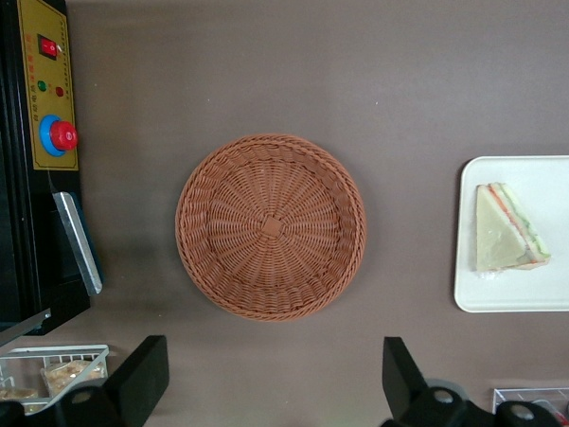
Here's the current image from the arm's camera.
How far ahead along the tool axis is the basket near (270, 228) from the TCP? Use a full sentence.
The forward offset of the basket near (270, 228) from the gripper's fingertips along the tool axis is 444 mm.
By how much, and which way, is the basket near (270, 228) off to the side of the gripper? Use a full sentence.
To line the gripper up with the basket near (270, 228), it needs to move 43 mm to the left.
